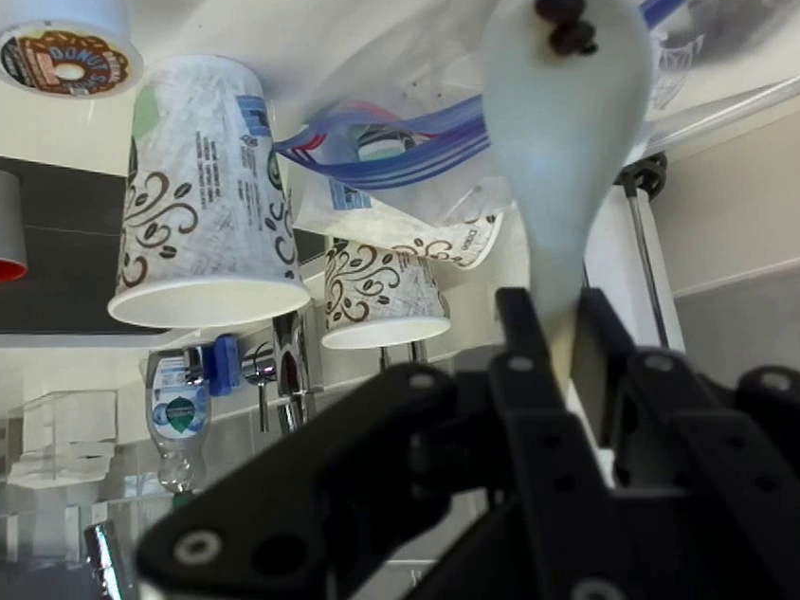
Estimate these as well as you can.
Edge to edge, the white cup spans 7.0 cm.
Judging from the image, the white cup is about 12.6 cm long.
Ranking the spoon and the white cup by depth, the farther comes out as the white cup.
